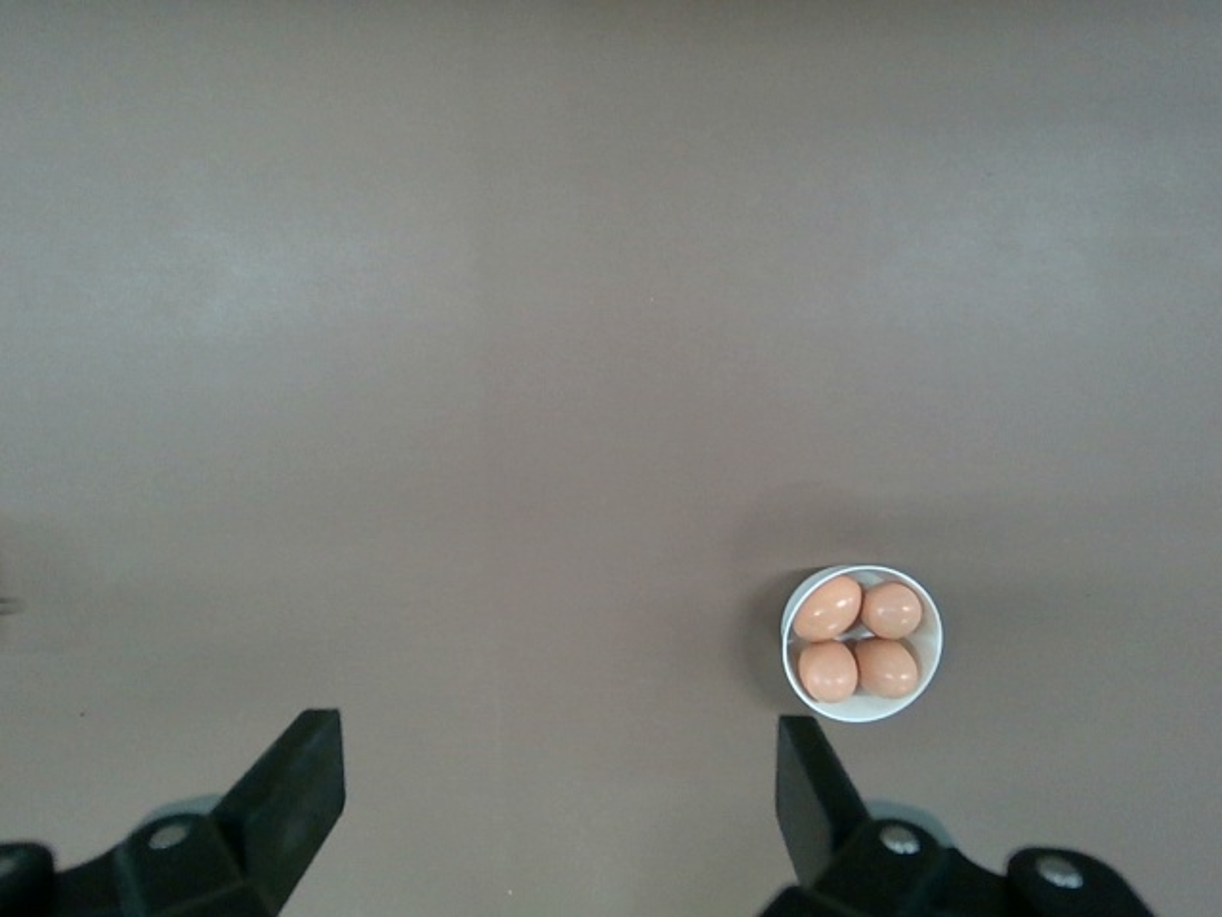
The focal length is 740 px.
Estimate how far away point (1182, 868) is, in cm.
61.9
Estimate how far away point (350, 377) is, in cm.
53.8
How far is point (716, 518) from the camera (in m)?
0.564
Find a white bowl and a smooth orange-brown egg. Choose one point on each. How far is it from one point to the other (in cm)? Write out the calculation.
White bowl: at (863, 707), depth ≈ 54.3 cm
Smooth orange-brown egg: at (829, 610), depth ≈ 53.7 cm
Gap across the image ≈ 7.8 cm
Depth gap = 54.3 - 53.7 = 0.6 cm
Distance = sqrt(gap across the image^2 + depth gap^2) = sqrt(7.8^2 + 0.6^2) = 7.8 cm
